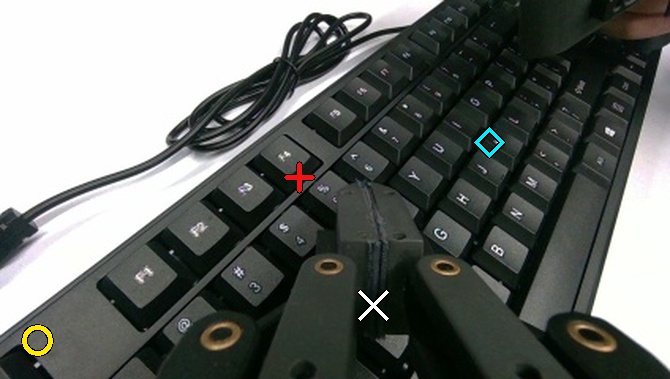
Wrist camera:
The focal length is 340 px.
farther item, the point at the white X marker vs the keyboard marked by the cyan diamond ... the keyboard marked by the cyan diamond
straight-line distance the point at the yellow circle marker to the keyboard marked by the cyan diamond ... 6.2 inches
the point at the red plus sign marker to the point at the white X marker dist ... 2.2 inches
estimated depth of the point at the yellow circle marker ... 3.2 inches
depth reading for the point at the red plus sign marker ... 4.6 inches
